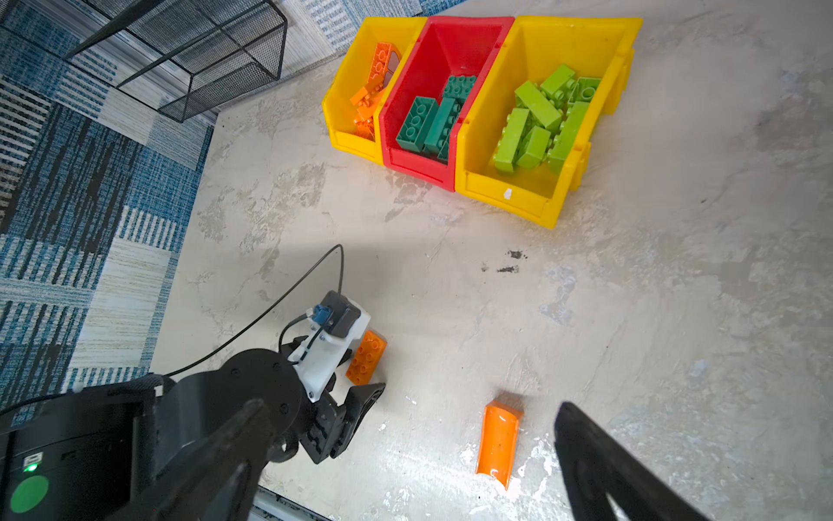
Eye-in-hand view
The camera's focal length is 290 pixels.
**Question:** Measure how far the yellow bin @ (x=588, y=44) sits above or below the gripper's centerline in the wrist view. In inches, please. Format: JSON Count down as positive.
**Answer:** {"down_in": -5.2}

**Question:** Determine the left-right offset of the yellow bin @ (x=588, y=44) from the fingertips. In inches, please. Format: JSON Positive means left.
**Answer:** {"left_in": -7.1}

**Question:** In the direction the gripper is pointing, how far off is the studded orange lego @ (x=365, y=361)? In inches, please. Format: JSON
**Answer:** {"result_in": 8.6}

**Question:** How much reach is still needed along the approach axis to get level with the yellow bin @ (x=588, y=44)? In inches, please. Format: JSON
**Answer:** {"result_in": 11.2}

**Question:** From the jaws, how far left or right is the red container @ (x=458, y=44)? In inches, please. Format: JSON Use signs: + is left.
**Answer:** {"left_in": -2.6}

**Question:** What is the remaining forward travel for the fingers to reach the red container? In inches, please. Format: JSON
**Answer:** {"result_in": 15.6}

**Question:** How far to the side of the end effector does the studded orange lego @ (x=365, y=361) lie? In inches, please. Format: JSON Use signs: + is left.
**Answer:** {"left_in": 2.2}

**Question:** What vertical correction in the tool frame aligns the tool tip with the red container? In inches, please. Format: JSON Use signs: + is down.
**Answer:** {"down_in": -5.8}

